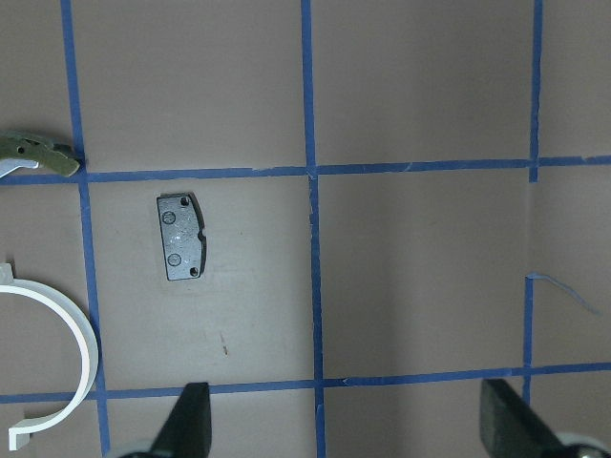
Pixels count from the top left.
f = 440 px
Estimate depth: the spot at 548,87. (Unit: cm) Return JSON. Answer: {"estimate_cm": 47.3}
Estimate how far from the lens the spot at 12,139 is. (Unit: cm) Return JSON. Answer: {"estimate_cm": 43.3}
Depth reading at the spot at 113,107 (cm)? Return JSON. Answer: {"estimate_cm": 45.3}
depth of the spot at 23,124
(Unit: cm) Return JSON. Answer: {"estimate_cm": 45.1}
Measure how far the spot at 336,29 and the spot at 27,351 are from each other. (Unit: cm) Return JSON. Answer: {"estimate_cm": 47.6}
